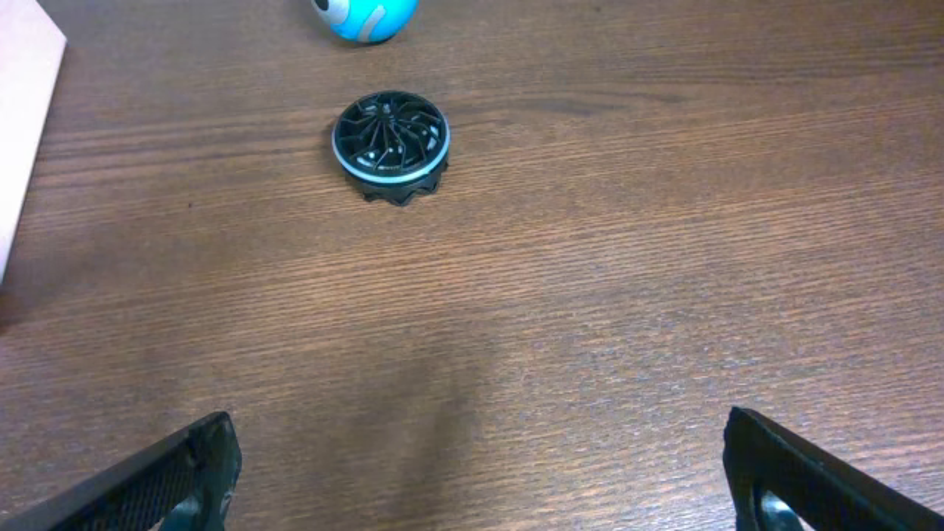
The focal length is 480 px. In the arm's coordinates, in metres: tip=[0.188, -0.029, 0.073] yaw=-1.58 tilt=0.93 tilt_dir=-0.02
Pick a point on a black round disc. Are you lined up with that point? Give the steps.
Black round disc: pixel (390, 145)
Spot straight below the gripper: (463, 477)
Error right in the picture: about -0.034 m
Error up in the picture: about 0.131 m
Picture right, in the arm's axes = (cos(yaw), sin(yaw)) = (cos(-1.58), sin(-1.58)) = (-0.009, -1.000)
Picture up, in the arm's axes = (-sin(yaw), cos(yaw)) = (1.000, -0.009)
Move = error right * picture right + error up * picture up = -0.034 * (-0.009, -1.000) + 0.131 * (1.000, -0.009) = (0.131, 0.033) m
Target = tip + move = (0.188, -0.029) + (0.131, 0.033) = (0.319, 0.004) m
Distance to move = sqrt(0.131^2 + 0.033^2) = 0.135 m
Lined up (within 0.02 m)? 0.135 >= 0.02, so no
